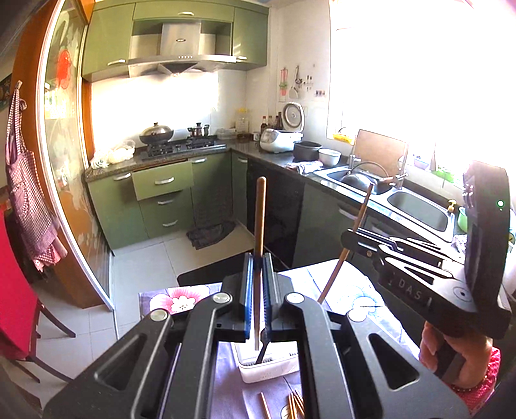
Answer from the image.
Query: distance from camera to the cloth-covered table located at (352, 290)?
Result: 46.5cm
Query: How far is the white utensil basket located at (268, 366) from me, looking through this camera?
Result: 19.6cm
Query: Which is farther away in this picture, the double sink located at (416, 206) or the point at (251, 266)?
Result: The double sink located at (416, 206)
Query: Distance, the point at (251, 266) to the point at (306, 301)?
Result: 4.3cm
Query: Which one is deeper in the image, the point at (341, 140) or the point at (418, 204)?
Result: The point at (341, 140)
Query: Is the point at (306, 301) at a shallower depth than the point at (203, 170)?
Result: Yep
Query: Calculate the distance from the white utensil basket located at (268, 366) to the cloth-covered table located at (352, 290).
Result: 36.5cm
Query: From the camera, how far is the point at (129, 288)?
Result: 119.6cm
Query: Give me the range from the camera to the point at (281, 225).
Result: 133.7cm
